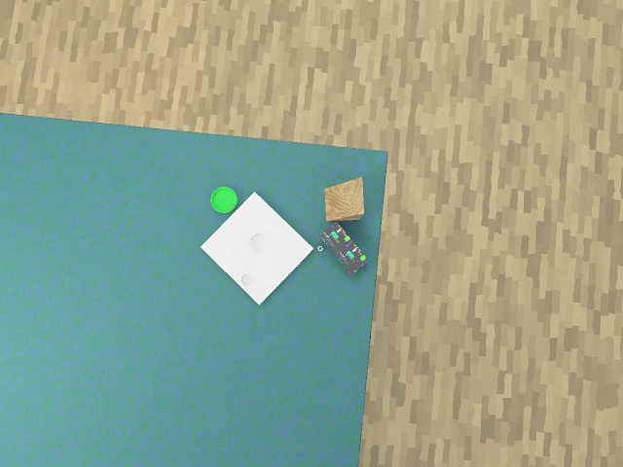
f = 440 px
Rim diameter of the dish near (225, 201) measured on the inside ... 53 mm
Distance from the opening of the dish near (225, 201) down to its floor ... 7 mm
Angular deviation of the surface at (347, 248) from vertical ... 90°
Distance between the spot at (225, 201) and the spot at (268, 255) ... 154 mm
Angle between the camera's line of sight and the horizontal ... 85°
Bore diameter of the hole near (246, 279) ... 24 mm
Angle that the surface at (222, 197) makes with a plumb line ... 89°
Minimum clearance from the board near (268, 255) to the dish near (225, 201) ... 8 mm
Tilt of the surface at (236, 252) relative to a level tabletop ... 0°
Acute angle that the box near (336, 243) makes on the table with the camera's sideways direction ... 51°
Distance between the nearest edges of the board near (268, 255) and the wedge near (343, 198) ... 63 mm
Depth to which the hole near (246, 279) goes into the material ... 8 mm
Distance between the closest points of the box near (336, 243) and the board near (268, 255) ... 28 mm
